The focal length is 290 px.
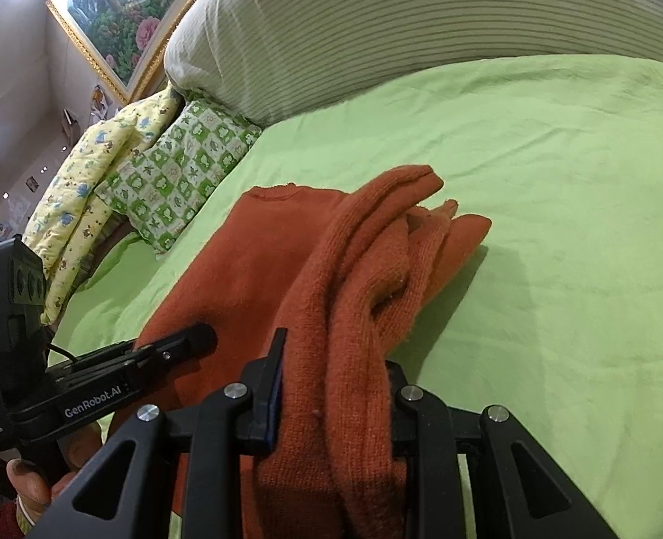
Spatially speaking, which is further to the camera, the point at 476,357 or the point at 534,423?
the point at 476,357

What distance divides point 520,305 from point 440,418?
0.115 metres

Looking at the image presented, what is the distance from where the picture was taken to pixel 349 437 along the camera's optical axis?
0.072 meters

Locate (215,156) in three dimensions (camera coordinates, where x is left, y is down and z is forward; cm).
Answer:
(21.8, -21.3, 49.4)

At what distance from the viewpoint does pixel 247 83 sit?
0.421 meters

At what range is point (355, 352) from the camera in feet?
0.302

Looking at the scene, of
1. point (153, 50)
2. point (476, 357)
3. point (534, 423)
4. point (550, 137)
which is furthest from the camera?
point (153, 50)

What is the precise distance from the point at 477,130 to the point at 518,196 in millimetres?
99

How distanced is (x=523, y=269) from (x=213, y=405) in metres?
0.182

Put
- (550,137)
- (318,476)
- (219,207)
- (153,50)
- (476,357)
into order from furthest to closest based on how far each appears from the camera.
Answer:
1. (153,50)
2. (219,207)
3. (550,137)
4. (476,357)
5. (318,476)

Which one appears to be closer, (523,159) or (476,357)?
(476,357)

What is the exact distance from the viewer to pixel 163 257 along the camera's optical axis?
1.601ft

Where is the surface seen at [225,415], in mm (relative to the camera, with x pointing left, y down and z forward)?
(29, 40, 69)

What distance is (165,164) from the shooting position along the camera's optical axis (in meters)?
0.471

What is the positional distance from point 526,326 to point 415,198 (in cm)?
9.8

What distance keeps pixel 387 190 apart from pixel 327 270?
0.050 metres

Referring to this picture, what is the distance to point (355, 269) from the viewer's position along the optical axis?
0.378 feet

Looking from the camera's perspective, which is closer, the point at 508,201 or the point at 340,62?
the point at 508,201

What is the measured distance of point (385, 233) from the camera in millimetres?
124

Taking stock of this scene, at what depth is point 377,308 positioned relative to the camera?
0.371 feet

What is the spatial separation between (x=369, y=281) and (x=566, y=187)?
0.601 feet

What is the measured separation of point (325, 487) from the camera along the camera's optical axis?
69mm

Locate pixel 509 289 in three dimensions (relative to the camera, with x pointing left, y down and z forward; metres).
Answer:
(-0.110, 0.013, 0.157)
